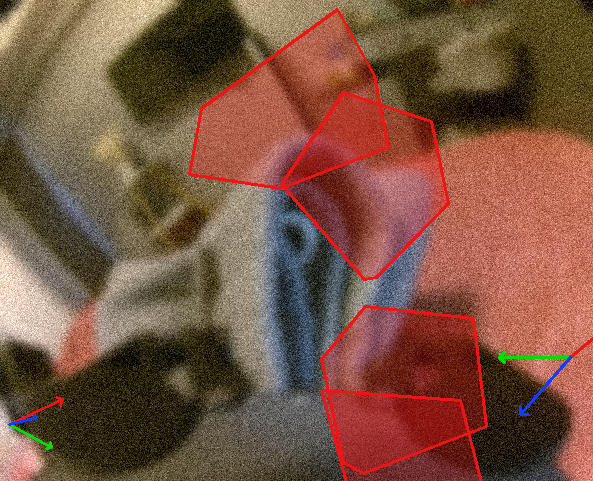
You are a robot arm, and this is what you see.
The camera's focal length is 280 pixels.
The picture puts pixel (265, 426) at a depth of 5 centimeters.
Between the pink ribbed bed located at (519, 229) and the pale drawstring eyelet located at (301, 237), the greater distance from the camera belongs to the pink ribbed bed.
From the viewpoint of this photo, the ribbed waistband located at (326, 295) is 9 centimeters away.
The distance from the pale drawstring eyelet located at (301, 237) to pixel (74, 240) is 330 centimeters.
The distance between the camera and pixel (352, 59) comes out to 118 centimeters.
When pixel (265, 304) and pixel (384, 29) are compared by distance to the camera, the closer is pixel (265, 304).
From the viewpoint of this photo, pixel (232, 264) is 8 centimeters away.
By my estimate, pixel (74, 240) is 229 centimeters from the camera.
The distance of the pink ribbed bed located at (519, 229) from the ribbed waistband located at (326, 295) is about 34 centimeters.
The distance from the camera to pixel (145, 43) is 117 centimeters.
